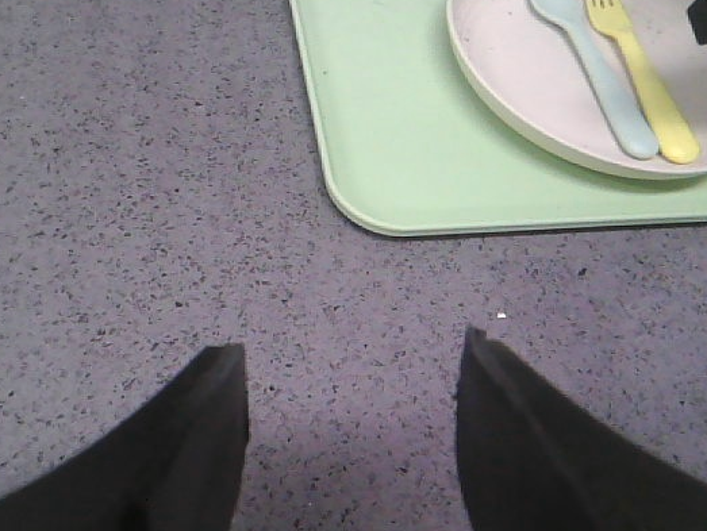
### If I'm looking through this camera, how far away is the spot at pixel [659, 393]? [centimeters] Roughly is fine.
Roughly 30 cm from the viewpoint.

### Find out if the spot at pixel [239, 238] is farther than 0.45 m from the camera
no

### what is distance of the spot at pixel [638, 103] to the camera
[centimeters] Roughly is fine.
Depth: 40 cm.

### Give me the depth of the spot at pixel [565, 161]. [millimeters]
Maybe 368 mm.

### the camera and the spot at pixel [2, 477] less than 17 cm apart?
no

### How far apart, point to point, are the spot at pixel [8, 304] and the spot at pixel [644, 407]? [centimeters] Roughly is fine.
Estimated: 27 cm.

